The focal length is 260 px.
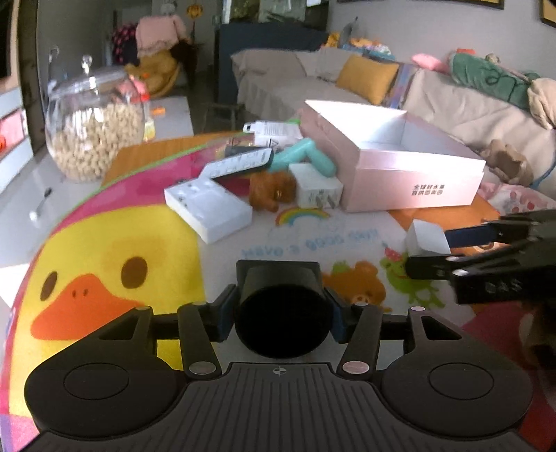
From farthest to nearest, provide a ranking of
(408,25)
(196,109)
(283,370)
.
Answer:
(196,109)
(408,25)
(283,370)

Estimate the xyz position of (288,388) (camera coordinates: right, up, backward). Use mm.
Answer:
(2, -37, -53)

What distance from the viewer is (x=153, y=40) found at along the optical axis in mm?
1648

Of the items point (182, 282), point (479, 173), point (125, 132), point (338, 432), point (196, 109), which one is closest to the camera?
point (338, 432)

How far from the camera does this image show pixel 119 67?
0.473m

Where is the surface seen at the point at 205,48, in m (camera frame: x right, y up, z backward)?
(-1.114, 2.759, -3.160)

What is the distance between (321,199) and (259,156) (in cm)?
8.2

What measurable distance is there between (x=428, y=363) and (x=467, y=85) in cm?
120.5

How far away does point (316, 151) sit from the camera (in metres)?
0.276

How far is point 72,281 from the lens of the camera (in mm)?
156

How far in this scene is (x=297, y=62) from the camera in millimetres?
1783

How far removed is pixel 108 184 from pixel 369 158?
30.5 centimetres

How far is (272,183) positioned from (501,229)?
22.2 cm

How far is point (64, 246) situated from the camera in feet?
0.609

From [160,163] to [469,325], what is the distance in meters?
0.384

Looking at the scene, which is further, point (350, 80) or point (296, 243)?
point (350, 80)

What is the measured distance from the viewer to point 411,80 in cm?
104.0

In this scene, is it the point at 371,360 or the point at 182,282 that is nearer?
the point at 371,360

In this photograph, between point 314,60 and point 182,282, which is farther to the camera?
point 314,60

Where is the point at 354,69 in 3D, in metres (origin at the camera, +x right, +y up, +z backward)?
(0.447, 0.938, -1.265)

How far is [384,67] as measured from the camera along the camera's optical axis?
108.9 cm

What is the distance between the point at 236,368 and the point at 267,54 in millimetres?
2200

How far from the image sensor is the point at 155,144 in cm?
38.2
